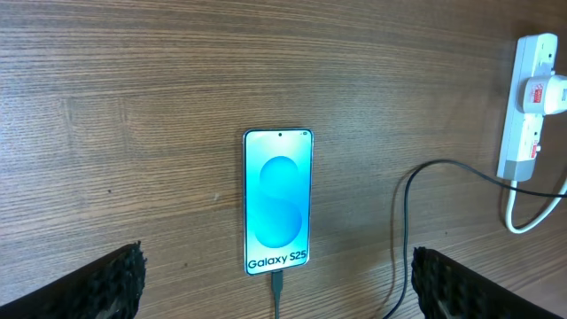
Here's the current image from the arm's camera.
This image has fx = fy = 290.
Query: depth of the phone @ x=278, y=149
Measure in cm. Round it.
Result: About 27 centimeters
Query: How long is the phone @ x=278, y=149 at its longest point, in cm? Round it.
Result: About 14 centimeters
